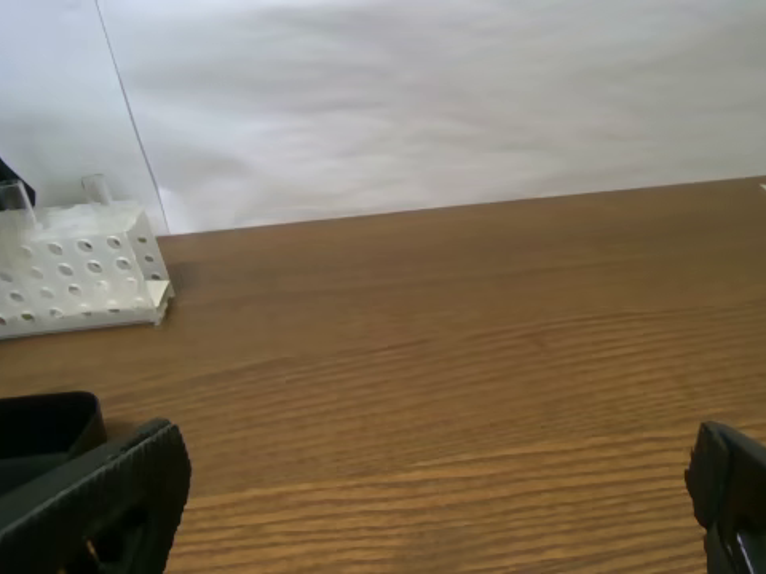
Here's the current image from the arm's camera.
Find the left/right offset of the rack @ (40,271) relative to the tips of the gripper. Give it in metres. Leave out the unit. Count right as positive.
-0.322
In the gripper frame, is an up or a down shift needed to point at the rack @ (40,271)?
down
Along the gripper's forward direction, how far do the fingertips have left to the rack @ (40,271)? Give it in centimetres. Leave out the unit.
29.3
